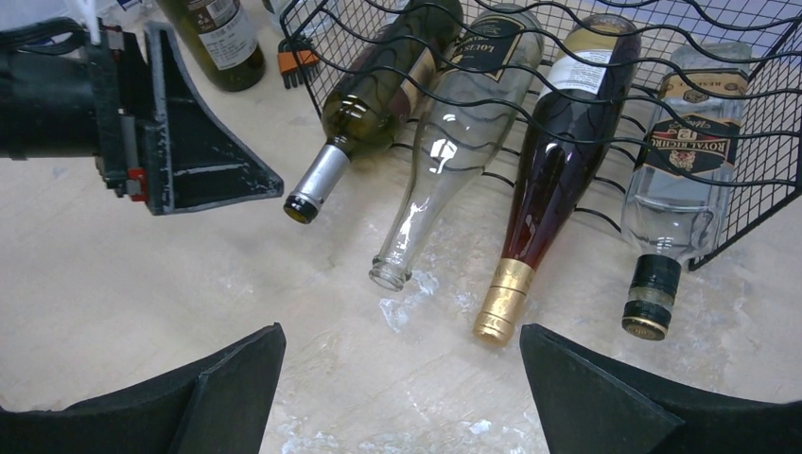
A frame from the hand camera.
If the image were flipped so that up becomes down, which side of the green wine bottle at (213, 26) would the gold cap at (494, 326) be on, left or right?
right
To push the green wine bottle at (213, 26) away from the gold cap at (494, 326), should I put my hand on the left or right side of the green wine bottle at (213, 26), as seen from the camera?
right
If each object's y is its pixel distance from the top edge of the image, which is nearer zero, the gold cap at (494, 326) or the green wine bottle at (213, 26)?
the green wine bottle
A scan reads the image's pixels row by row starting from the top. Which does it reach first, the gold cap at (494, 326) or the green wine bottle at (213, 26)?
the green wine bottle
